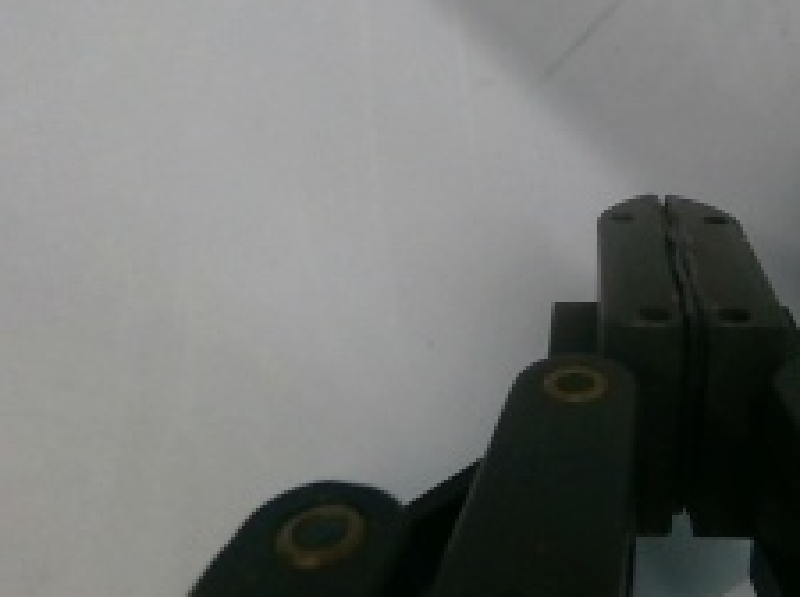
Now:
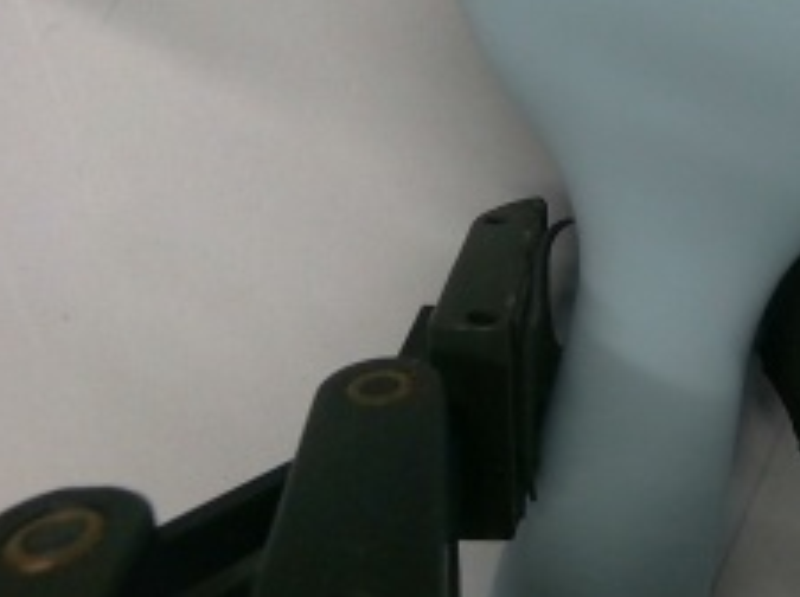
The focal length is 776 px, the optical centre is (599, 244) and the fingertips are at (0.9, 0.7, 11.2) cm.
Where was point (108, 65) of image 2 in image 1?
[523, 131]
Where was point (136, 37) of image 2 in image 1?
[554, 114]
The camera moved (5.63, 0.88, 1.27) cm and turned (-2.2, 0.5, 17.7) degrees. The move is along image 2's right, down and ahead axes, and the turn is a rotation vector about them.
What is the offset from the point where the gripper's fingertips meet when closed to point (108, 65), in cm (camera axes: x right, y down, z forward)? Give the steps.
Match in image 1: (523, 131)
Lens distortion: small
Without the rotation = (523, 131) rotated by (2.2, -0.5, -17.7) degrees = (480, 131)
Shift in x = 480 − 108 = 372 px
Pixels from centre = 480 − 599 = -119 px
Depth = (focal length × move right − pixels from centre × move ahead) ÷ shift = (776 × 5.63 − (-119) × 1.27) ÷ 372 = (4368.88 − (-151.13)) ÷ 372 = 4520.01 ÷ 372 = 12.2 cm
Right of the camera = (x − centre x) × depth ÷ focal length = (108 − 599) × 12.2 ÷ 776 = -7.7 cm
Down from the camera = (y − centre y) × depth ÷ focal length = (65 − 244) × 12.2 ÷ 776 = -2.8 cm
From the fingertips = (right, down, depth) − fingertips = (-7.7, -2.8, 12.2) − (0.9, 0.7, 11.2) = (-8.6, -3.5, 1.0) cm
Between the fingers? no
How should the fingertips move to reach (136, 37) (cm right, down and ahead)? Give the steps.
Match in image 1: (554, 114)
Lens distortion: small
Without the rotation = (554, 114) rotated by (2.2, -0.5, -17.7) degrees = (505, 105)
Shift in x = 505 − 136 = 369 px
Pixels from centre = 505 − 599 = -94 px
Depth = (focal length × move right − pixels from centre × move ahead) ÷ shift = (776 × 5.63 − (-94) × 1.27) ÷ 369 = (4368.88 − (-119.38)) ÷ 369 = 4488.26 ÷ 369 = 12.2 cm
Right of the camera = (x − centre x) × depth ÷ focal length = (136 − 599) × 12.2 ÷ 776 = -7.3 cm
Down from the camera = (y − centre y) × depth ÷ focal length = (37 − 244) × 12.2 ÷ 776 = -3.3 cm
From the fingertips = (right, down, depth) − fingertips = (-7.3, -3.3, 12.2) − (0.9, 0.7, 11.2) = (-8.2, -4.0, 1.0) cm
Between the fingers? no
